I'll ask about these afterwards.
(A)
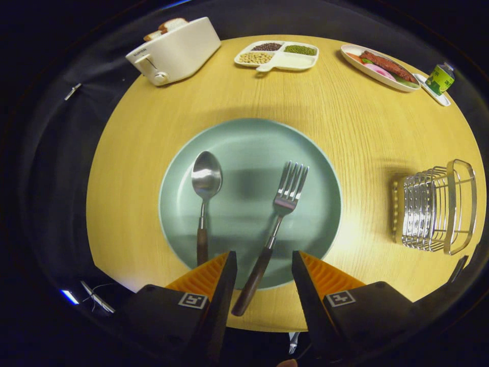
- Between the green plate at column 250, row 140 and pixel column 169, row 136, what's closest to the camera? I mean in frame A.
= green plate at column 250, row 140
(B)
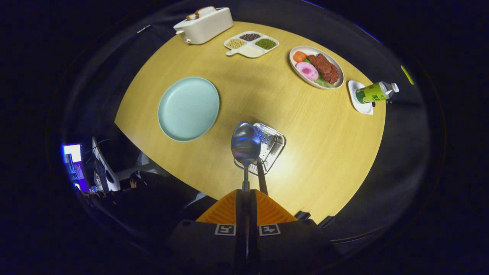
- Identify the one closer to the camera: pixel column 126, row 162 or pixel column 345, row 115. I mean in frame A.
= pixel column 345, row 115
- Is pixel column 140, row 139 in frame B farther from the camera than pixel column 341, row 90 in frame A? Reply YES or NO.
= YES
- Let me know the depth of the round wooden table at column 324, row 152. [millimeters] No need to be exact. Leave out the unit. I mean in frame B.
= 313
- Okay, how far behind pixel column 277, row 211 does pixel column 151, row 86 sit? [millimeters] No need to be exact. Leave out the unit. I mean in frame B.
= 249
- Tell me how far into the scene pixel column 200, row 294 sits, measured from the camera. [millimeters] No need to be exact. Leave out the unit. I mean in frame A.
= 76
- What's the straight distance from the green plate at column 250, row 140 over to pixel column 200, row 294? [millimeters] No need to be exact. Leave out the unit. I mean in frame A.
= 186
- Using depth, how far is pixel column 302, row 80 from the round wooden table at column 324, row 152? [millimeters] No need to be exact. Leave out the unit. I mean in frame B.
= 259
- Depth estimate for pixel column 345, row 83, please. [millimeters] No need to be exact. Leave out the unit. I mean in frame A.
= 196
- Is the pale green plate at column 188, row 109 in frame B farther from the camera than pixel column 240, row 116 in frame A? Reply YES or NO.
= YES
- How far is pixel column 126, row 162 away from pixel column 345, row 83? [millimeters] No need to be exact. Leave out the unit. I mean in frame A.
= 440
